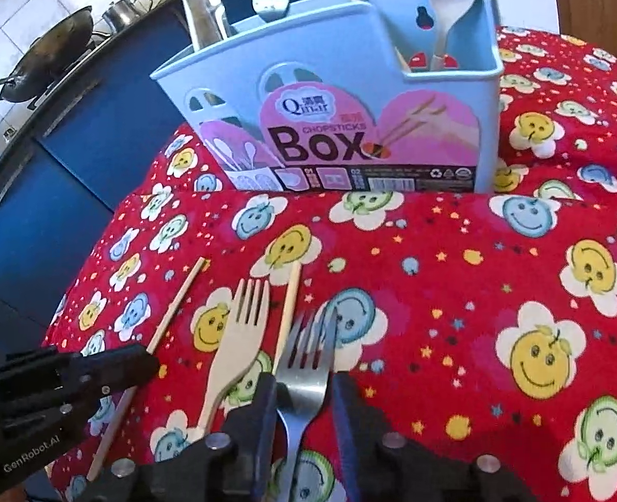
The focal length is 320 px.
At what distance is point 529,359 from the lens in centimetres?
9.4

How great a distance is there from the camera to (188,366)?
0.516ft

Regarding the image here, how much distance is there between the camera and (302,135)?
0.164 m

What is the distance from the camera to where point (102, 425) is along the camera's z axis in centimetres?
15.7

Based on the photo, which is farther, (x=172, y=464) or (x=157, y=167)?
(x=157, y=167)

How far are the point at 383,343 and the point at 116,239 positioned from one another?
0.931 ft

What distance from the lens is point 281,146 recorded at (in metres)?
0.175

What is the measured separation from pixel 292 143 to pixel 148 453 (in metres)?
0.192

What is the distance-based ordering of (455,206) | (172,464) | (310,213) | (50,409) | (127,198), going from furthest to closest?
(127,198), (310,213), (455,206), (50,409), (172,464)

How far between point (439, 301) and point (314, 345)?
0.057m

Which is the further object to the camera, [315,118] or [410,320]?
[315,118]

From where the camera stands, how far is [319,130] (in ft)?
0.516

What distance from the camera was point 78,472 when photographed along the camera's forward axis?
140 mm

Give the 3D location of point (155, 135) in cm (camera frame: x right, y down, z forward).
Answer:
(-32.6, -26.3, 60.0)

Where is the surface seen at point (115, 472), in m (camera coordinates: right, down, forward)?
(-0.049, 0.054, 0.054)

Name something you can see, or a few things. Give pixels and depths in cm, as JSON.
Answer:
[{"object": "metal fork", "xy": [307, 362], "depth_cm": 12.7}]

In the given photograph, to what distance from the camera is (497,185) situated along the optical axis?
0.175m

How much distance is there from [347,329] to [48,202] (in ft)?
2.316
